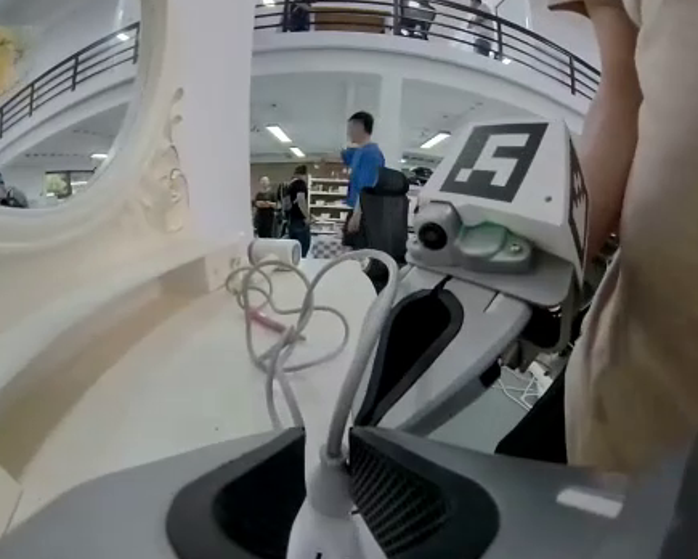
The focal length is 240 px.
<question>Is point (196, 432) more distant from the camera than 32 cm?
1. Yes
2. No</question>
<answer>2.</answer>
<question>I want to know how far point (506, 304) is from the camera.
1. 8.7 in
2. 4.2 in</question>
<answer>2.</answer>
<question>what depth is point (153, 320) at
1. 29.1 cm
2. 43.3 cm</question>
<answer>1.</answer>
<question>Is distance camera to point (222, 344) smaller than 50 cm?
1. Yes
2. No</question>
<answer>1.</answer>
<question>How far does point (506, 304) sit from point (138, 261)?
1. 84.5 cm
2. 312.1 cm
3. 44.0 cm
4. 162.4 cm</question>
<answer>3.</answer>
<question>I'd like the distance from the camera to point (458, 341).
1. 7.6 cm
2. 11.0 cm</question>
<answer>2.</answer>
